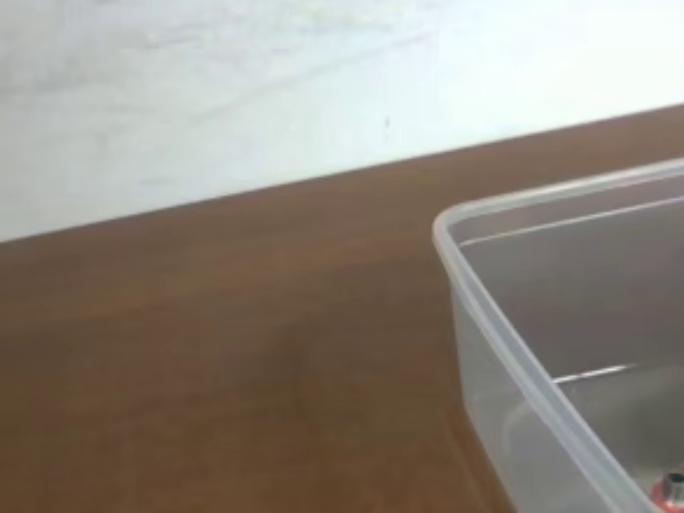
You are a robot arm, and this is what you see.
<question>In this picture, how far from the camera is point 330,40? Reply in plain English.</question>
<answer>Point 330,40 sits 59 cm from the camera.</answer>
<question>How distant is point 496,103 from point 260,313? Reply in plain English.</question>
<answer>The segment joining point 260,313 and point 496,103 has a length of 29 cm.</answer>
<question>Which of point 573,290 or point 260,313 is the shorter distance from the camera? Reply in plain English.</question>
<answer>Of point 573,290 and point 260,313, the camera is closer to point 573,290.</answer>
